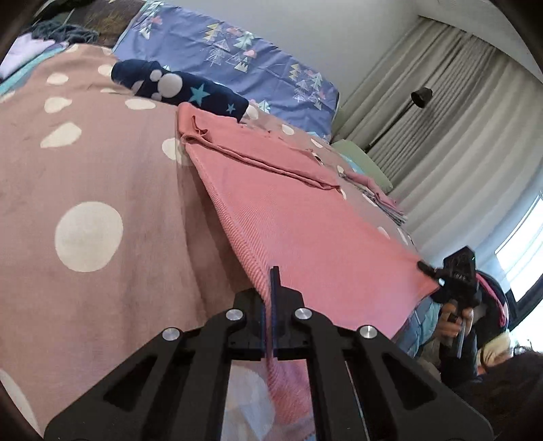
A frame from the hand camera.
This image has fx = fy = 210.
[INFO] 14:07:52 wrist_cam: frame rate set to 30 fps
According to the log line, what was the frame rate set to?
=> 30 fps
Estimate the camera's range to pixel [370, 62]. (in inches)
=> 51.0 inches
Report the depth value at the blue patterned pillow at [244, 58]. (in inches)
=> 35.5 inches
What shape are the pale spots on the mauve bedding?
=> The pale spots are round.
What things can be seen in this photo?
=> Bedding, a pink cloth, blue patterned fabrics, pale curtains and black gripper parts
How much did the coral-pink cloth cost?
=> The photo can't show what the cloth cost, so I can't tell.
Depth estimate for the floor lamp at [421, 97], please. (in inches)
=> 34.3 inches
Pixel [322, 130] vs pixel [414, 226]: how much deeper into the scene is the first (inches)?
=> 7.8 inches
